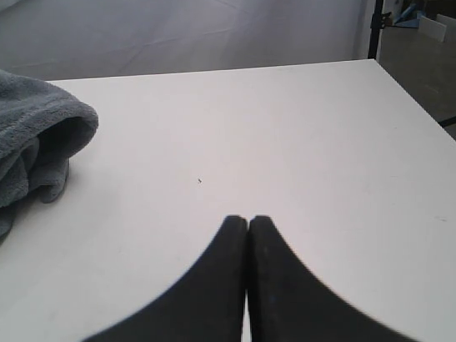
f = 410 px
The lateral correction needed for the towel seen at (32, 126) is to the left.
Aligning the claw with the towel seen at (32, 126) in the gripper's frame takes 17.3 centimeters left and 2.7 centimeters down.
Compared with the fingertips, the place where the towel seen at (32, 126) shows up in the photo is higher.
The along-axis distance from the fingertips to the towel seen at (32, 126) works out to 23.1 centimeters.
